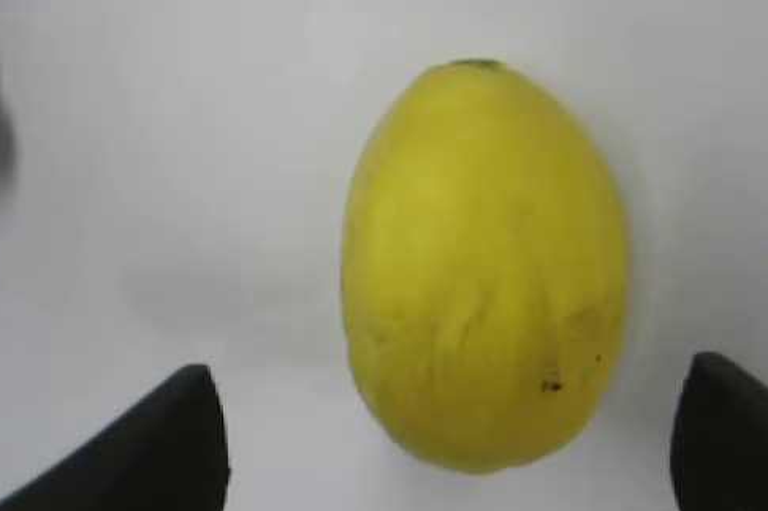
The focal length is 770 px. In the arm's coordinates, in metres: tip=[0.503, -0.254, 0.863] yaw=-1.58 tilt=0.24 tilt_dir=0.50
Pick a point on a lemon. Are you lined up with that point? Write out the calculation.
Lemon: at (483, 268)
Where the gripper would land: (454, 413)
Gap right in the picture ≈ 0.005 m
Gap up in the picture ≈ 0.024 m
Picture right, in the arm's axes = (cos(yaw), sin(yaw)) = (cos(-1.58), sin(-1.58)) = (-0.009, -1.000)
Picture up, in the arm's axes = (-sin(yaw), cos(yaw)) = (1.000, -0.009)
Move = gap right · picture right + gap up · picture up = 0.005 · (-0.009, -1.000) + 0.024 · (1.000, -0.009) = (0.024, -0.005) m
Goal = tip + move = (0.503, -0.254) + (0.024, -0.005) = (0.527, -0.259) m
Length of the move = √(0.024² + (-0.005)²) = 0.025 m
Lined up (within 0.02 m)? 0.025 ≥ 0.02, so no
